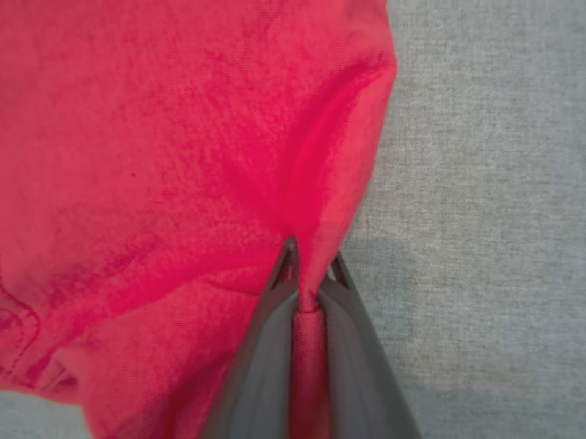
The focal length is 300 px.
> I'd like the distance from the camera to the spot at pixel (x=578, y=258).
The depth is 10.1 centimetres.
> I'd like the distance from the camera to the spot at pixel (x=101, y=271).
The depth is 11.4 centimetres.
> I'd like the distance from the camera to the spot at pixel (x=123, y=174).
The depth is 11.7 centimetres.
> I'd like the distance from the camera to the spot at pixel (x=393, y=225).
The depth is 10.8 centimetres.
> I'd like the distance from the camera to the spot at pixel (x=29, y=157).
The depth is 12.2 centimetres.
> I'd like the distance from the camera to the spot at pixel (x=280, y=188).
The depth is 10.8 centimetres.
